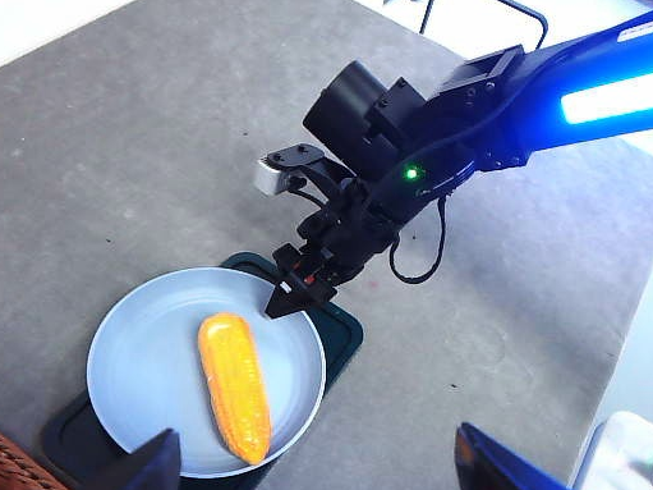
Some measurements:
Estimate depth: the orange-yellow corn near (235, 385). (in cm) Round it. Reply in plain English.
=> The camera is separated from the orange-yellow corn near (235, 385) by 49 centimetres.
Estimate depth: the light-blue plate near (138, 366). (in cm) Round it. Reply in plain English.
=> The camera is separated from the light-blue plate near (138, 366) by 52 centimetres.
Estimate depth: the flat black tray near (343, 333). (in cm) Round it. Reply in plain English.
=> The camera is separated from the flat black tray near (343, 333) by 58 centimetres.
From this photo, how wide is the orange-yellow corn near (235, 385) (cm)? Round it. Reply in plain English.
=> Width-wise, the orange-yellow corn near (235, 385) comes in at 5 centimetres.
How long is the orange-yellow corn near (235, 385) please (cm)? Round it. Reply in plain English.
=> In real life, the orange-yellow corn near (235, 385) is about 14 centimetres long.
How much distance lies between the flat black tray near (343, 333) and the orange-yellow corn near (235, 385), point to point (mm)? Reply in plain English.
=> The distance of the flat black tray near (343, 333) from the orange-yellow corn near (235, 385) is about 139 millimetres.
